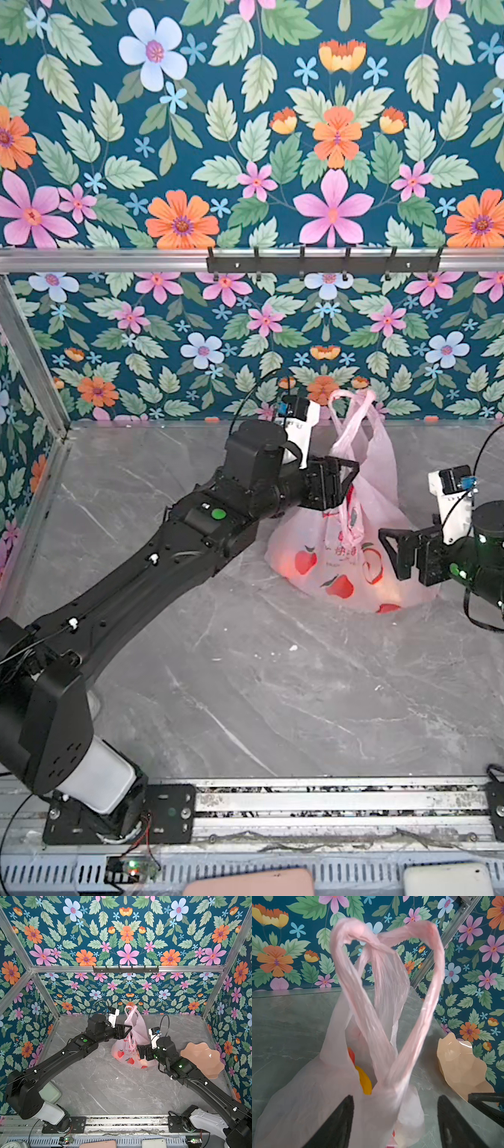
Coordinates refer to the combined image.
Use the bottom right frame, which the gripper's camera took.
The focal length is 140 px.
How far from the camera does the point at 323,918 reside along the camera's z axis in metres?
0.37

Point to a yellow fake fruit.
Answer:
[365, 1080]

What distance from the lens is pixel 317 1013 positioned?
0.44 m

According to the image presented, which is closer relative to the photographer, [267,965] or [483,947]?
[267,965]

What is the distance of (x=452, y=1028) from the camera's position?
660 mm

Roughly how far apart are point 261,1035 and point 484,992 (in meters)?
0.73

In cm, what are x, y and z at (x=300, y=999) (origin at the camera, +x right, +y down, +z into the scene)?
(-22.2, -6.1, 44.9)

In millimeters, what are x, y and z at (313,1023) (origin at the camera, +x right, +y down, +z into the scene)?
(-175, 5, 420)

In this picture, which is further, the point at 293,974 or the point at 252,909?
the point at 293,974

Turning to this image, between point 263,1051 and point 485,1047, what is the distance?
748 millimetres

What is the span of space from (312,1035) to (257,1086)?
13.9 centimetres

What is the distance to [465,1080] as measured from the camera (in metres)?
0.51

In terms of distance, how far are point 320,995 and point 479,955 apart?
0.61 m

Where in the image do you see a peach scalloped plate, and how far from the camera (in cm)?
(461,1068), 53.3 cm

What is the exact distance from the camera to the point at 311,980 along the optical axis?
48.6cm

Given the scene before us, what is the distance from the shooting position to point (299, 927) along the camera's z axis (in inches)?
14.25

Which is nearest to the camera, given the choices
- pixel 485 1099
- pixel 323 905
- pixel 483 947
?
pixel 485 1099

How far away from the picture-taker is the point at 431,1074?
0.47 meters

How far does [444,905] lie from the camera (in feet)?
1.58
